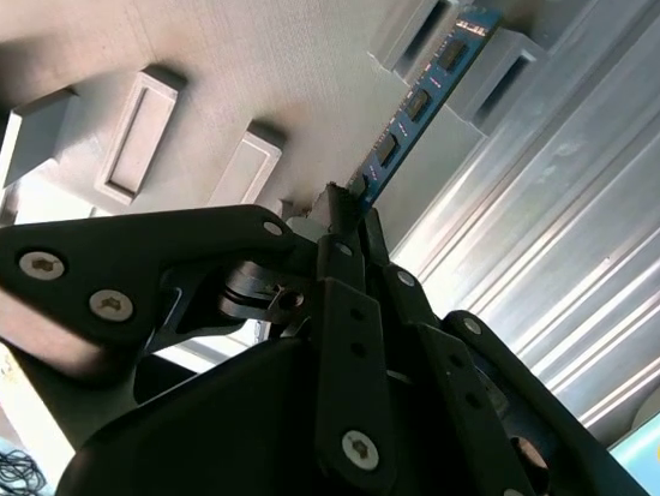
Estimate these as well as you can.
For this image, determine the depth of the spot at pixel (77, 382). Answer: 0.072 m
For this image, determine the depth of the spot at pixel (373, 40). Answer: 0.190 m
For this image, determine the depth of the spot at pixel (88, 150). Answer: 0.211 m
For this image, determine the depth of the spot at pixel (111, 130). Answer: 0.206 m
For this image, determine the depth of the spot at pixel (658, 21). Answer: 0.194 m
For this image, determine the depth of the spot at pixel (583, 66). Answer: 0.202 m
